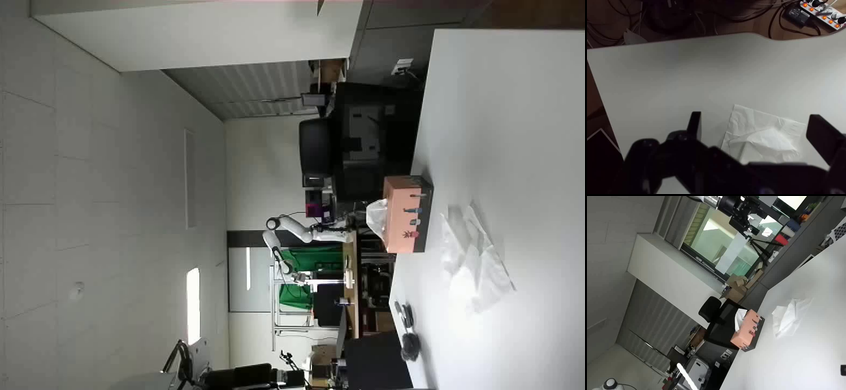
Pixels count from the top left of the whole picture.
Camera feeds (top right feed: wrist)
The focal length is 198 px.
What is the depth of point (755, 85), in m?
0.55
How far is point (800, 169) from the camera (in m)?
0.09
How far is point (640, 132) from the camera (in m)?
0.67
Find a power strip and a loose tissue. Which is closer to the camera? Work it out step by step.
Power strip: at (825, 17), depth ≈ 122.3 cm
Loose tissue: at (760, 134), depth ≈ 58.1 cm
Comparison: 58.1 < 122.3
Closer to the camera: loose tissue
